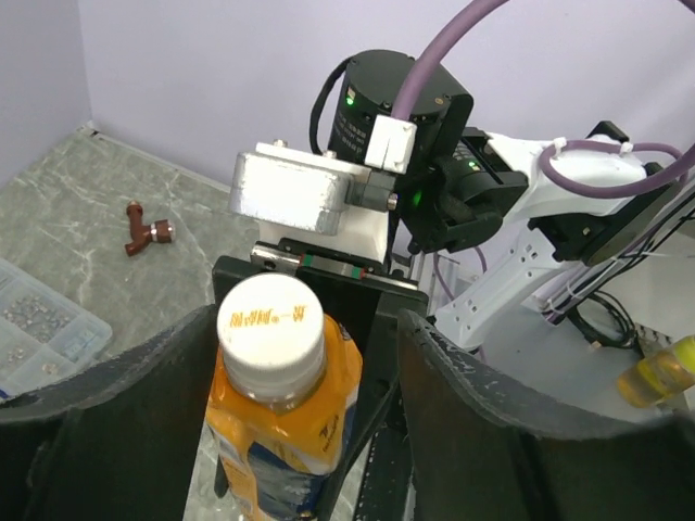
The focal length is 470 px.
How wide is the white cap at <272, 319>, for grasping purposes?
roughly 2.8 cm

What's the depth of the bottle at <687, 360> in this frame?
roughly 75.5 cm

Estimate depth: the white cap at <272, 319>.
roughly 13.1 cm

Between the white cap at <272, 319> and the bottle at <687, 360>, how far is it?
roughly 87.9 cm

